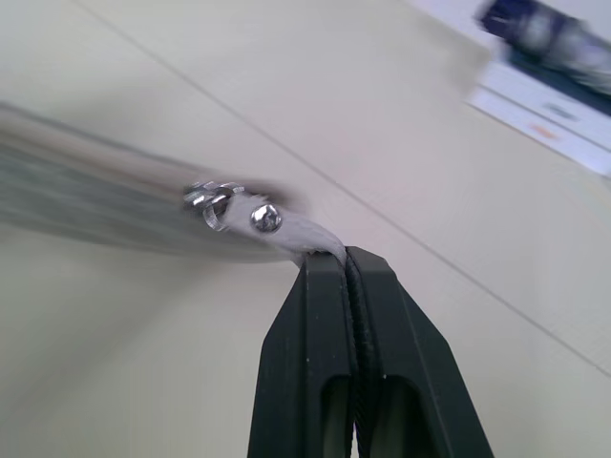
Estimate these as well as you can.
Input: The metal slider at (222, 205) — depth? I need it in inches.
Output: 4.2 inches
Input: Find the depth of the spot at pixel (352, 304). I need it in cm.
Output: 7.3 centimetres
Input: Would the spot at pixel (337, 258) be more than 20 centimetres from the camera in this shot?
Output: no
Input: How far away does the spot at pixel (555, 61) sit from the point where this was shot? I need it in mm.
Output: 387 millimetres
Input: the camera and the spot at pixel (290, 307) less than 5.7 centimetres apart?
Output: no
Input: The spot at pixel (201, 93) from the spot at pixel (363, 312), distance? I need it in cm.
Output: 31.6 centimetres
